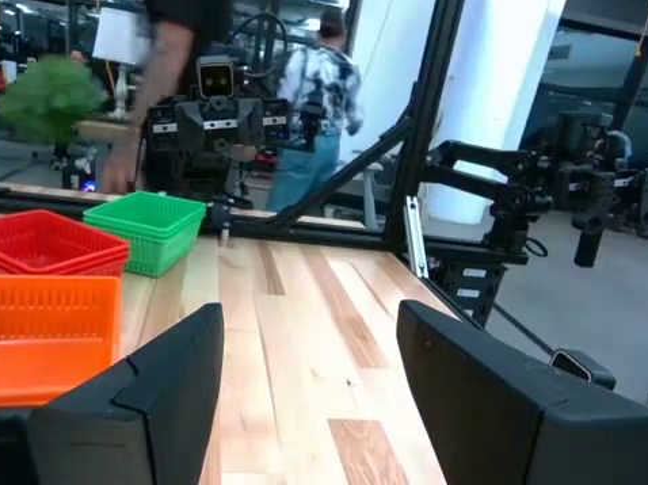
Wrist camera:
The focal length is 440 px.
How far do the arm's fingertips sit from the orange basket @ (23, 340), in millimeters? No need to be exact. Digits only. 350
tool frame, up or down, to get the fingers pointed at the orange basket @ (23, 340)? down
